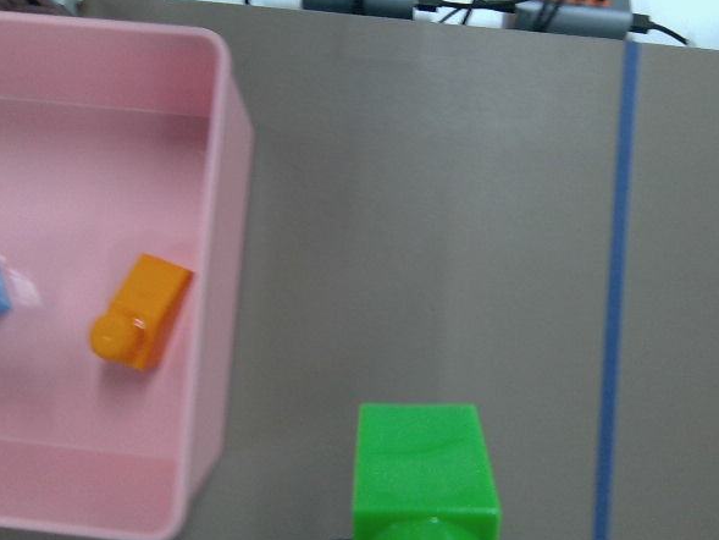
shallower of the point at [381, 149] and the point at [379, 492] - the point at [379, 492]
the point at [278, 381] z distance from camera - 0.36 m
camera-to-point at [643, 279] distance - 0.36 m
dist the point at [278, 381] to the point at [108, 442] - 0.11 m
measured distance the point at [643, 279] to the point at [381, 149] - 0.19 m
